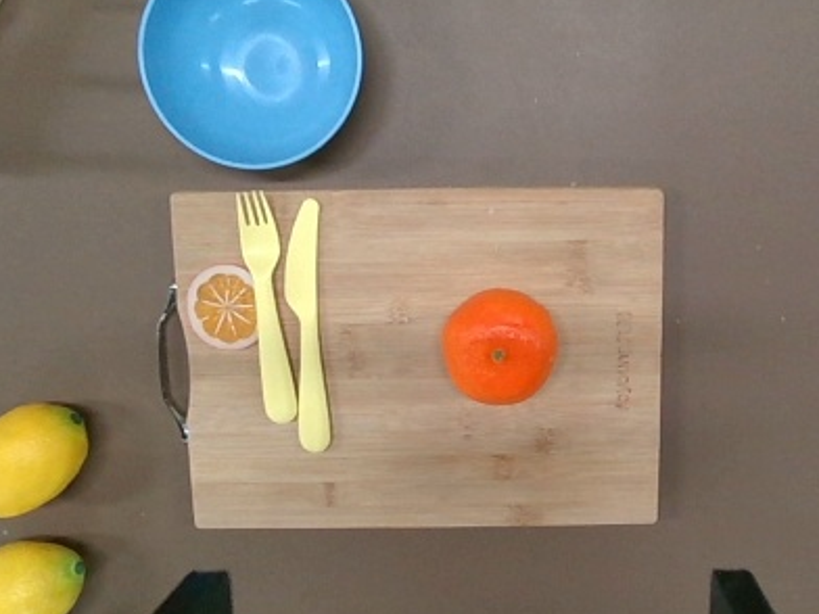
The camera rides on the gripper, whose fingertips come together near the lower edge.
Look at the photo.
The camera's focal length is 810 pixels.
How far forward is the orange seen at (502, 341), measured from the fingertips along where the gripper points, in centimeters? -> 33.3
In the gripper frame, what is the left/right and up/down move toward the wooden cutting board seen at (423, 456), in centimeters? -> left 6.2 and down 9.4
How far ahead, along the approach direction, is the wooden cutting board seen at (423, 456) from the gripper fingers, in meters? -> 0.396
